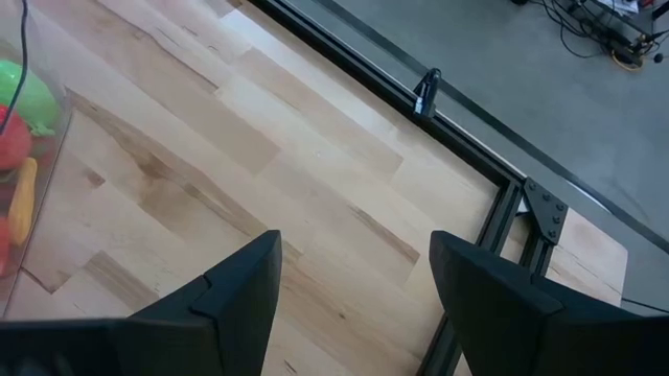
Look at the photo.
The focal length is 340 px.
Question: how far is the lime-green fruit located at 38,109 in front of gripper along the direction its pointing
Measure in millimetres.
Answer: ~205 millimetres

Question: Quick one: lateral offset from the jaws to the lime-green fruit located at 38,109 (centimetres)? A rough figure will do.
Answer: 27 centimetres to the left

